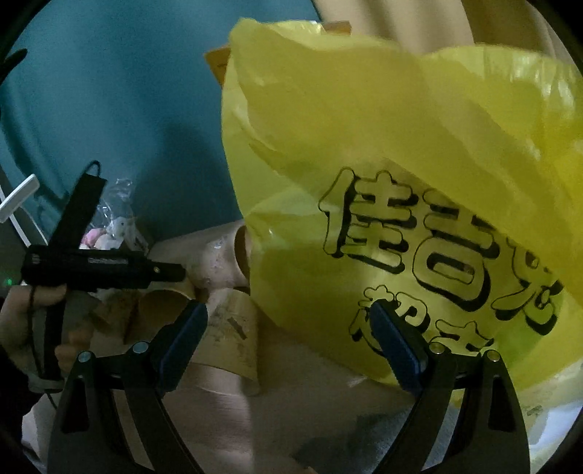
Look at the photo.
[request] Please tell me the depth of the printed bag near (401,182) as seen from the camera.
[reply] 11.1 cm
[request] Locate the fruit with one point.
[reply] fruit not visible
